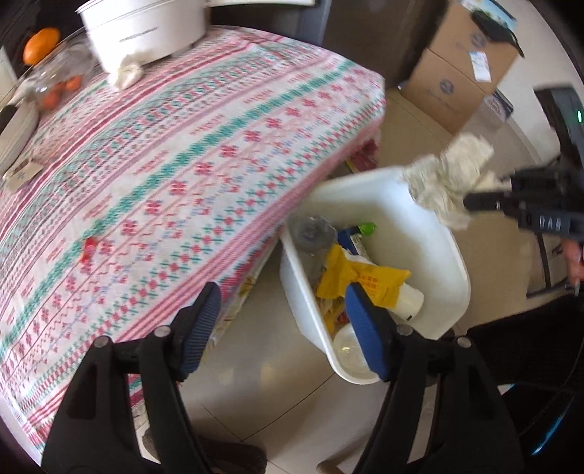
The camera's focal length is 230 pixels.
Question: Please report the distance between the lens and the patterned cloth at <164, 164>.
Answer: Approx. 18.4 cm.

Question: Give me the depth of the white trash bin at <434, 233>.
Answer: Approx. 26.7 cm.

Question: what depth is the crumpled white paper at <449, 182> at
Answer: Approx. 16.6 cm.

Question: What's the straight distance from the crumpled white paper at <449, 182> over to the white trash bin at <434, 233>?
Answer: Approx. 12.7 cm.

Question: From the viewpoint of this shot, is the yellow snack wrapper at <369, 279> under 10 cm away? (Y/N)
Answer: N.

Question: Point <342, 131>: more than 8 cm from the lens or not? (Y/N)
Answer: Y.

